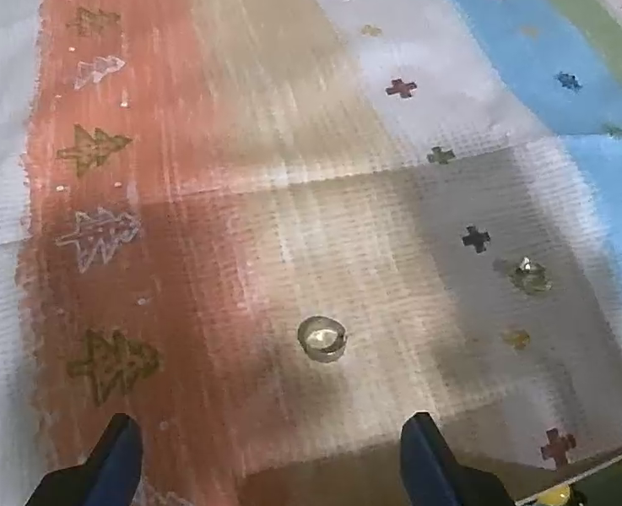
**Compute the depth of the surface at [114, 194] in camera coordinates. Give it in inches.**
Around 10.1 in.

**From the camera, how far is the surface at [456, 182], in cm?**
Around 27.9 cm.

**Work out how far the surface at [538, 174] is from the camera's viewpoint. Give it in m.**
Around 0.287 m.

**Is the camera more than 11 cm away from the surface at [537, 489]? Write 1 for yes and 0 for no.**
1

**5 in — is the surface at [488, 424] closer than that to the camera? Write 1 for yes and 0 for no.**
0

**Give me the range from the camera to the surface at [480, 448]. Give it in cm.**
Around 21.1 cm.

